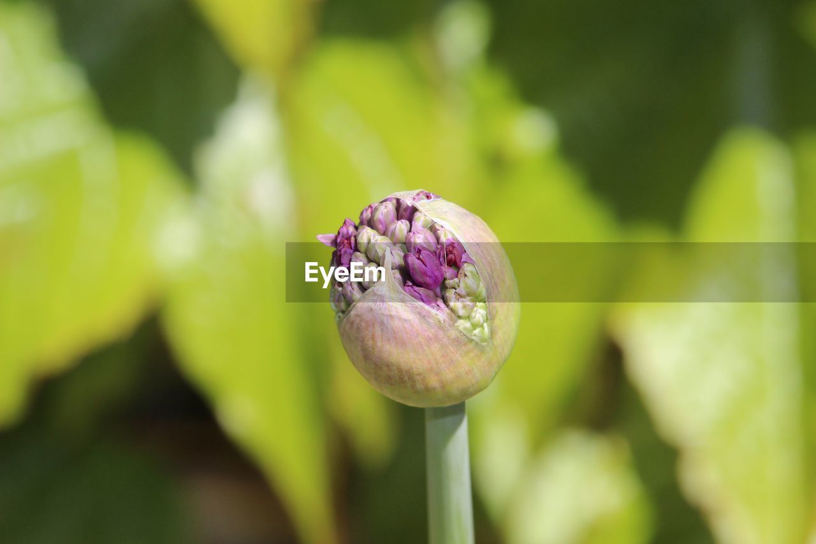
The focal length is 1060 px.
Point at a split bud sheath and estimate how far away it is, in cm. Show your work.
Pixel: (424, 300)
Endpoints: (395, 194), (455, 403)
Span in pixels = √((455 - 395)² + (403 - 194)²) = 217 px
Real span ≈ 4.0 cm
Depth = focal length × real span / span in pixels = 1060 × 4.0 / 217 = 19.5 cm
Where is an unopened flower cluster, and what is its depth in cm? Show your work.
Pixel: (410, 261)
Endpoints: (342, 226), (486, 304)
Span in pixels = √((486 - 342)² + (304 - 226)²) = 164 px
Real span ≈ 3.0 cm
Depth = focal length × real span / span in pixels = 1060 × 3.0 / 164 = 19.4 cm
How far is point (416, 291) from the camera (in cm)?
19.3
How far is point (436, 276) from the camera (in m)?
0.193
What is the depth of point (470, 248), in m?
0.197
